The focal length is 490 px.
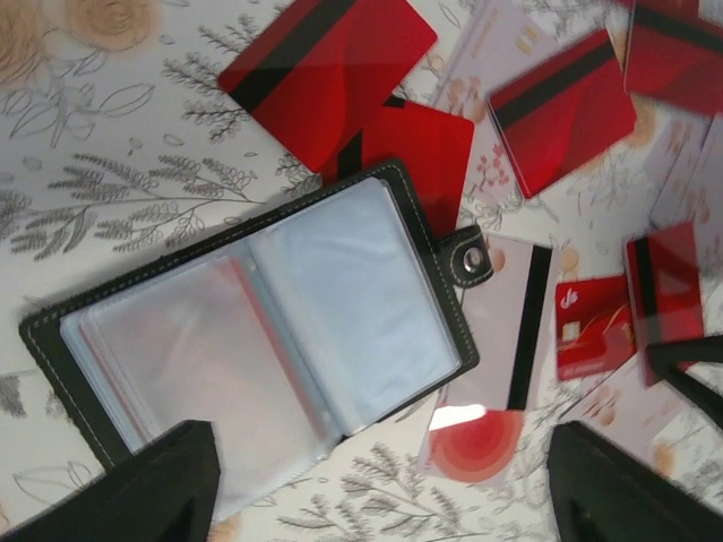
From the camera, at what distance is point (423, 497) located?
9.28 inches

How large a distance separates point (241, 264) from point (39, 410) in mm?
89

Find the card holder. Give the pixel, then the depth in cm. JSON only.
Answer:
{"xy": [257, 323], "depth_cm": 19.1}

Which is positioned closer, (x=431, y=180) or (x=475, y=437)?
(x=431, y=180)

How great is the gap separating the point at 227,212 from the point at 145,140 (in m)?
0.039

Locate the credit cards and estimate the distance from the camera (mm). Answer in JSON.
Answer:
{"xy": [562, 108], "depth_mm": 244}

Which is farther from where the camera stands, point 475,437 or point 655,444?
point 655,444

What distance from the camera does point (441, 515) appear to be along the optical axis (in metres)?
0.240

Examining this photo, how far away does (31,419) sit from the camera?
179 mm

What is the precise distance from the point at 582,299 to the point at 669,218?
7.7 cm

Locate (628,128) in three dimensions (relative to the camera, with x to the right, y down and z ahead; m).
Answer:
(0.146, -0.078, 0.261)

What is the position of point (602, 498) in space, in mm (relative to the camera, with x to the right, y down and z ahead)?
(36, 34, 72)

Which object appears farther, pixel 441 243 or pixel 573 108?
pixel 573 108

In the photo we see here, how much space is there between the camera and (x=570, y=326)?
25.8cm

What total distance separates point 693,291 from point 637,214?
0.065 metres

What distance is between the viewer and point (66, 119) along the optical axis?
0.176 m

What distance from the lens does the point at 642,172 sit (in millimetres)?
268

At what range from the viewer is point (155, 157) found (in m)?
0.186

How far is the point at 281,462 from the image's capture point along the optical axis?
7.76 inches
